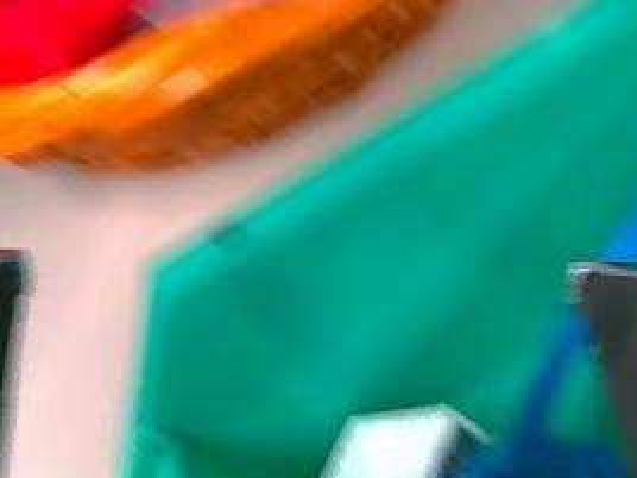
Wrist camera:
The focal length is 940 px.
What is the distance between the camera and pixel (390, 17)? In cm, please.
Close to 28.2 centimetres.
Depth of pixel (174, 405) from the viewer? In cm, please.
About 17.8 centimetres from the camera.
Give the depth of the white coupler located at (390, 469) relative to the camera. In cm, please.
Somewhere near 18.4 centimetres.
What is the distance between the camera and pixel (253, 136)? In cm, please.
Its depth is about 31.6 centimetres.
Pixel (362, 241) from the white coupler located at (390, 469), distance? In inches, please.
Best guess: 1.8 inches.
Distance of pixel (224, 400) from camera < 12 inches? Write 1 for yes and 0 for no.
1
